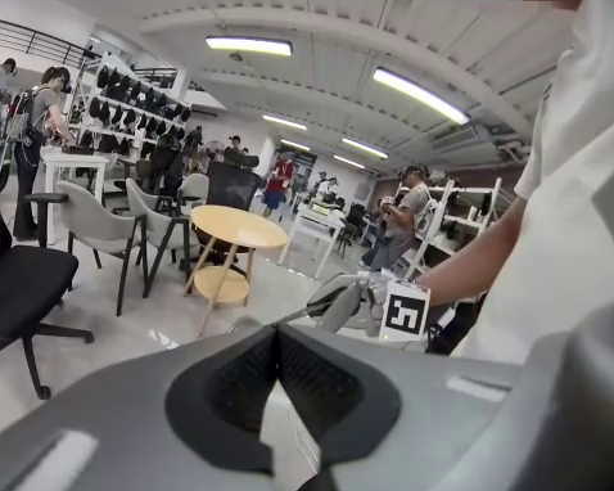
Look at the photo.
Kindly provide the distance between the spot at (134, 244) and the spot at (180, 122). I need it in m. 3.16 metres.
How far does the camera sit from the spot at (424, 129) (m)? 3.05 metres.
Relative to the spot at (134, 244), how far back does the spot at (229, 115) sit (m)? 3.38 metres.
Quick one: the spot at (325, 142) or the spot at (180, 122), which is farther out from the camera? The spot at (325, 142).
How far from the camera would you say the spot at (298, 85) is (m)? 3.02 metres.
